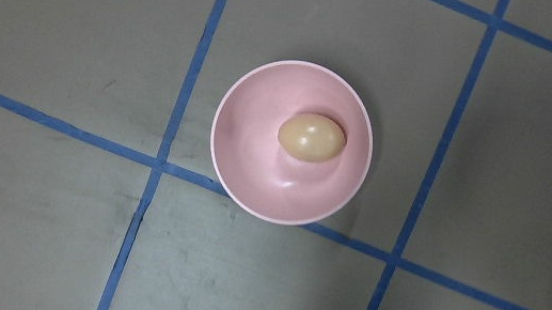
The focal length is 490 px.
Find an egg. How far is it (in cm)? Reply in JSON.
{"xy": [310, 137], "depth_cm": 43.0}
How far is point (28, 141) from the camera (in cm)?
46.9
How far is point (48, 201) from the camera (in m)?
0.474
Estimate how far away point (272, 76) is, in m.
0.423
